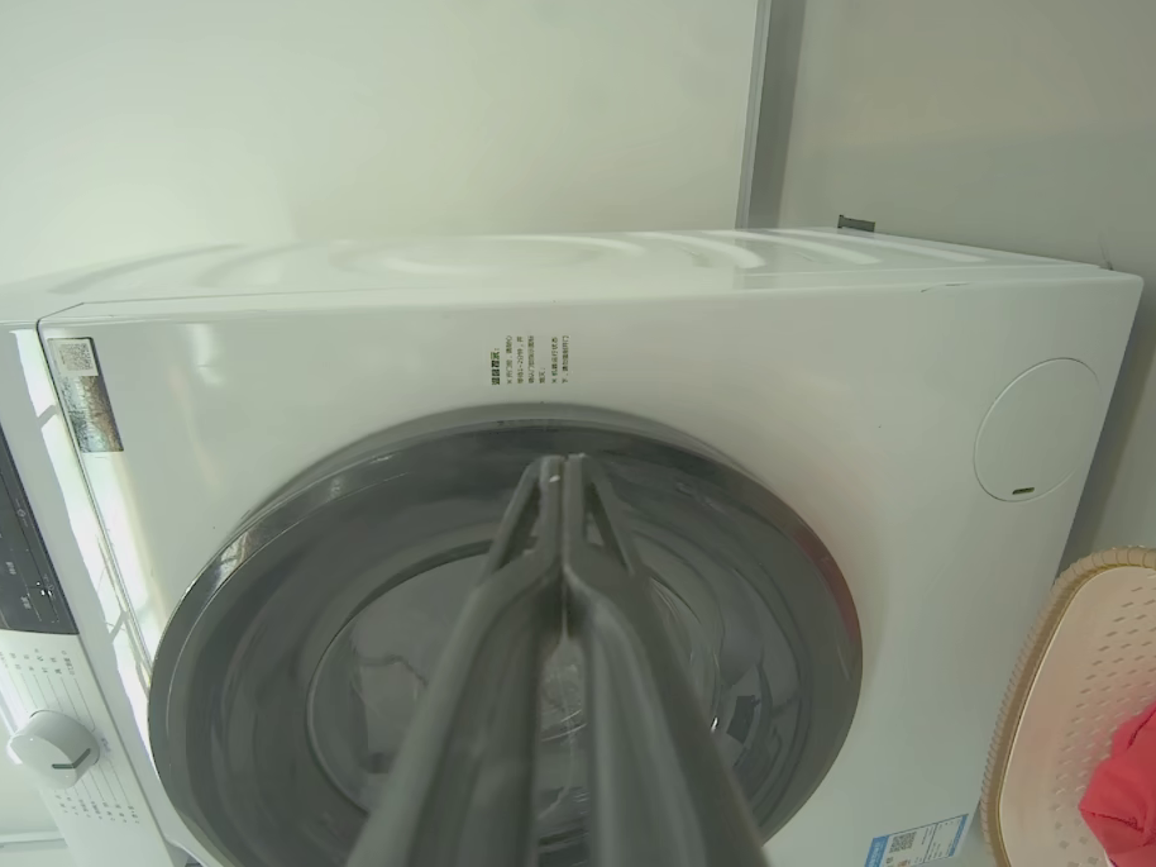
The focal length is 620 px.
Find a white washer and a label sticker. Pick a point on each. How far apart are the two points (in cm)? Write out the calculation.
White washer: pixel (879, 371), depth ≈ 43.4 cm
Label sticker: pixel (531, 356), depth ≈ 39.3 cm
Difference across the image ≈ 24.0 cm
Depth difference = 43.4 - 39.3 = 4.1 cm
Straight-line distance = √(difference across the image² + depth difference²) = √(24.0² + 4.1²) = 24.3 cm
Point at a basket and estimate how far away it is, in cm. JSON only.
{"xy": [1155, 611], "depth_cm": 38.7}
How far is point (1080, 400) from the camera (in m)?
0.474
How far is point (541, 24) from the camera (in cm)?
86.0
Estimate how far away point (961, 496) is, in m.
0.482
